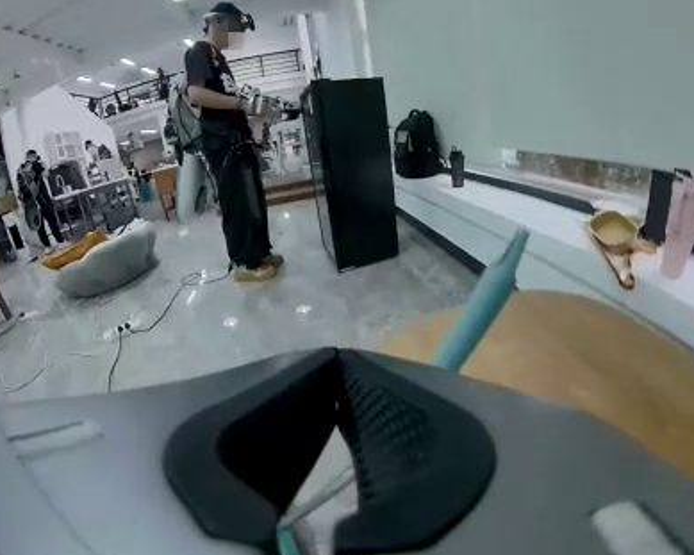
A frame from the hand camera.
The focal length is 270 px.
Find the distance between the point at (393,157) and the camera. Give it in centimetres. That's 190.7cm.
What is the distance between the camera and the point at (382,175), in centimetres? I'd say 137.9cm.
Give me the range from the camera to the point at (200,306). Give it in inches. The camera is 57.5in from the point at (200,306).
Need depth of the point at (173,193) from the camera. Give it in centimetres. I'd estimate 339.0cm.
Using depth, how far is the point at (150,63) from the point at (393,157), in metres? Around 4.823m, point to point.
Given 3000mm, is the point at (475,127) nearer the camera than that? Yes
